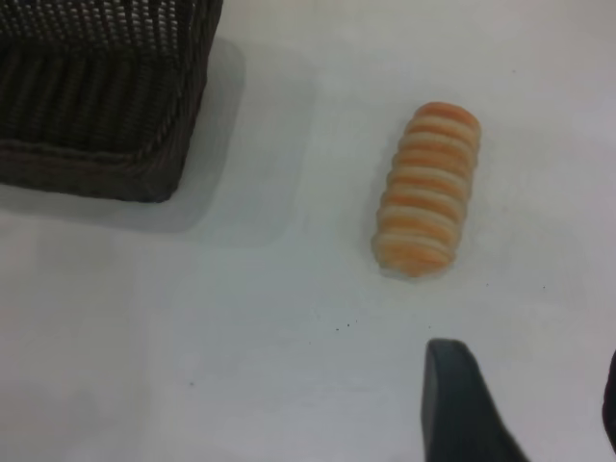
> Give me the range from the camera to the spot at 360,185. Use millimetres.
approximately 486 mm
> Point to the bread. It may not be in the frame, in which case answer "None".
427,188
